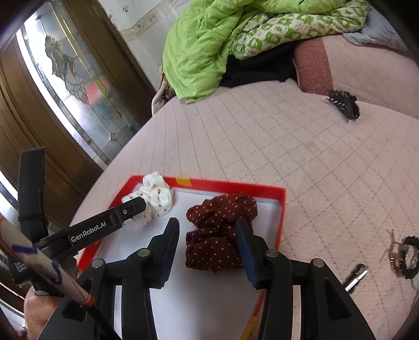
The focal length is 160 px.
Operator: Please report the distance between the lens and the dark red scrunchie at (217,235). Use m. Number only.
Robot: 0.142
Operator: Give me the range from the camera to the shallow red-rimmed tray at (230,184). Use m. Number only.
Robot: 0.183
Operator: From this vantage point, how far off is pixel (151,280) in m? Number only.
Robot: 0.064
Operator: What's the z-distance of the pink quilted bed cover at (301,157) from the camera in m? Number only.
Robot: 0.205
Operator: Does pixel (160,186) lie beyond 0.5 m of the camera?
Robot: no
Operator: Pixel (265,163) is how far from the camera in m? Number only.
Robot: 0.223
